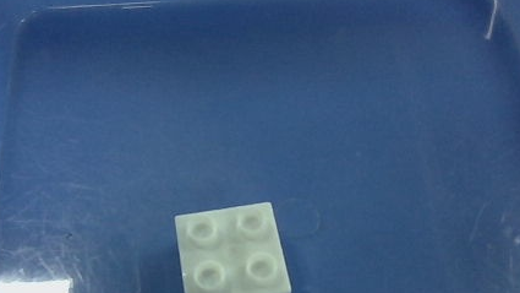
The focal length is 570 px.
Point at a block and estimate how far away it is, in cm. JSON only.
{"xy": [234, 271], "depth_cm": 17.3}
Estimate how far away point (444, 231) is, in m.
0.20
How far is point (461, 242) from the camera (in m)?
0.20
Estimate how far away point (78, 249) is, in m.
0.20
